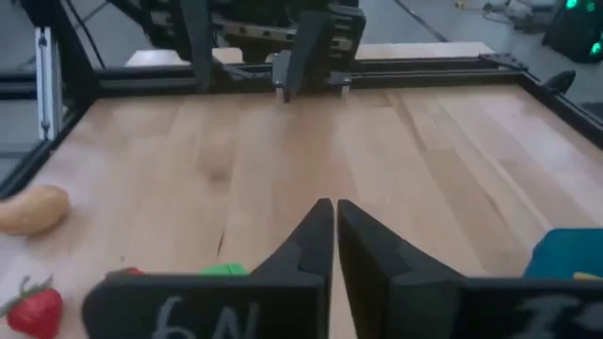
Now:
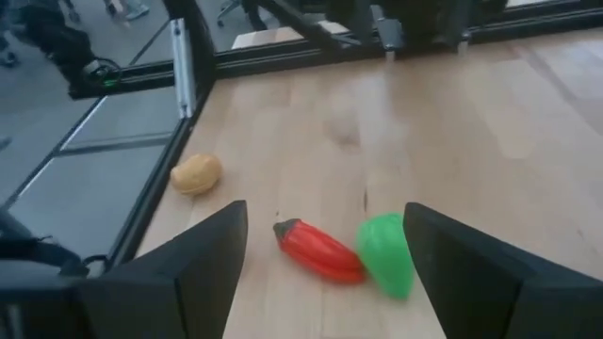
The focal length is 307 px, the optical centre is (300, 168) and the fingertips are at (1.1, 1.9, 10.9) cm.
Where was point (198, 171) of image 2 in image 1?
[31, 209]
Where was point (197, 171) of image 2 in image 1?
[30, 209]
